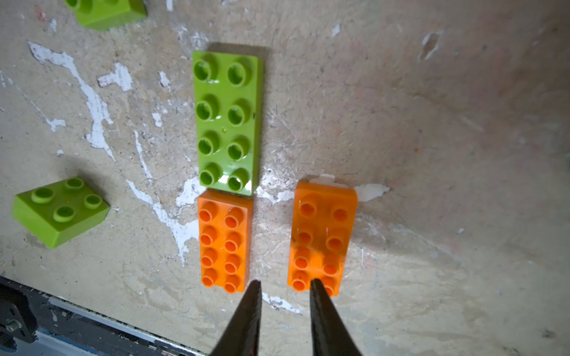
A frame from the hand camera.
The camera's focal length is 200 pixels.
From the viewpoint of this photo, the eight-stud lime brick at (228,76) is three inches away.
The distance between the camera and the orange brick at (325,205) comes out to four inches.
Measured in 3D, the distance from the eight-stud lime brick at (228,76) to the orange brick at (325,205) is three inches.
